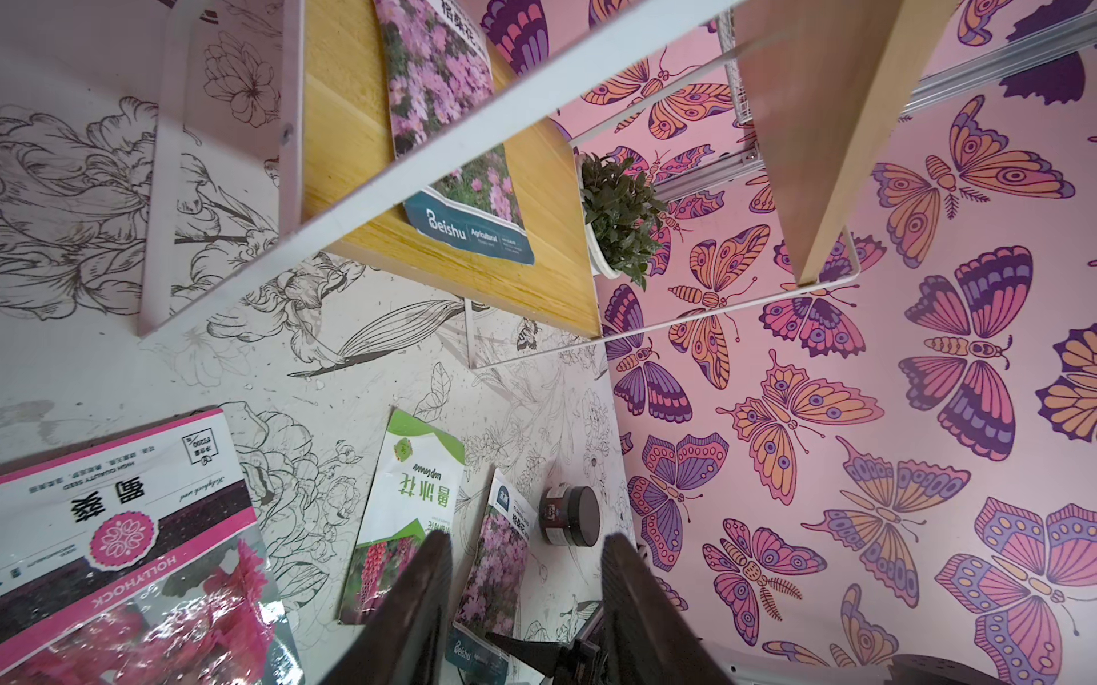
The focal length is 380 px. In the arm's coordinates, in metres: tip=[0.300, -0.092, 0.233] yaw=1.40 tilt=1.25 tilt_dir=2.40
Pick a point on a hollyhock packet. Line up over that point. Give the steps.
Hollyhock packet: at (466, 212)
Spot straight below the gripper: (169, 546)
Gap right in the picture ≈ 0.023 m
Gap up in the picture ≈ 0.147 m
Picture right, in the arm's axes = (cos(yaw), sin(yaw)) = (cos(1.40), sin(1.40)) = (0.170, 0.985)
Picture up, in the arm's axes = (-sin(yaw), cos(yaw)) = (-0.985, 0.170)
Move = gap right × picture right + gap up × picture up = 0.023 × (0.170, 0.985) + 0.147 × (-0.985, 0.170) = (-0.141, 0.048) m
New position = tip + move = (0.300, -0.092) + (-0.141, 0.048) = (0.159, -0.044) m
Distance to move = √((-0.141)² + 0.048²) = 0.149 m
Lined up before moving (within 0.02 m)? 0.149 ≥ 0.02, so no
